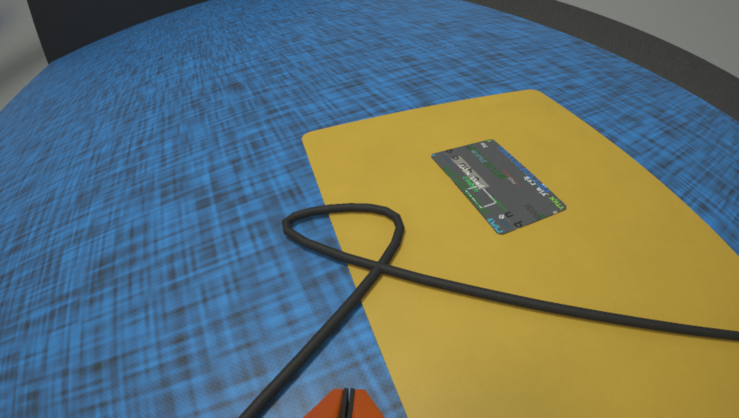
- the card side relative to gripper (left/right): Right.
- the card up/down offset (gripper frame): Up 2.8 in.
- lateral correction for pixel x=185, y=282: Left 3.8 in.
- gripper move to pixel x=713, y=294 (L/R, U/D, F/B): Right 7.9 in, up 0.9 in, forward 0.9 in.
- tool tip to pixel x=708, y=270: 8.5 in.
